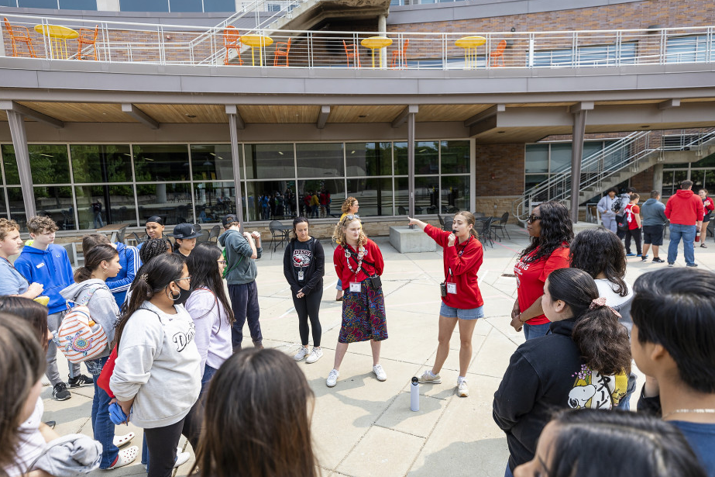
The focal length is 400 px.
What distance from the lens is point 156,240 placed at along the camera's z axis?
3.93 meters

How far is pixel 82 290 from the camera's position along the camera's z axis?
3.01 metres

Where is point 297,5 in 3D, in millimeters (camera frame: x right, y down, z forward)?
(-2070, -8009, 13839)

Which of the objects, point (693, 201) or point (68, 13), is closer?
point (693, 201)

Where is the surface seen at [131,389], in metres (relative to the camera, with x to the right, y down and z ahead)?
(-1.20, 0.80, 2.15)

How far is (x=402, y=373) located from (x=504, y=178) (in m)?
14.8

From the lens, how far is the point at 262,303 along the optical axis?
714cm

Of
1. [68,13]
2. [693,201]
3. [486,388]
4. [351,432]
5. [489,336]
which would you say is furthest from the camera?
[68,13]

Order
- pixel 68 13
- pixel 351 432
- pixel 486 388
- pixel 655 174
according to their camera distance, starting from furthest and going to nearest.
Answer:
1. pixel 655 174
2. pixel 68 13
3. pixel 486 388
4. pixel 351 432

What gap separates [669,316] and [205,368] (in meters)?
2.99

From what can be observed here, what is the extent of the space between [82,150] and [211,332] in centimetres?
1280

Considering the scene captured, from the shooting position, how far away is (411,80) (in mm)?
10648

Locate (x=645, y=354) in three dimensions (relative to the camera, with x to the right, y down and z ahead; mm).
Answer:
(888, 356, 1227)

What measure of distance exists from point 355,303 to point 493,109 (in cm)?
956

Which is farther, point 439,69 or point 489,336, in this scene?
point 439,69

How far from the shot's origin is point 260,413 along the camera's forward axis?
3.52 feet

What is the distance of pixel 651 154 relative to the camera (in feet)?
52.4

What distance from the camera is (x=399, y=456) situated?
9.95ft

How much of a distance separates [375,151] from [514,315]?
12053 millimetres

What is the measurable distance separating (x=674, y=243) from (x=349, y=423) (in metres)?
8.60

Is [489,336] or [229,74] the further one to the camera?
[229,74]

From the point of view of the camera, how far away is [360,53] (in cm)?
1437

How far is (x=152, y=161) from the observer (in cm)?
1341
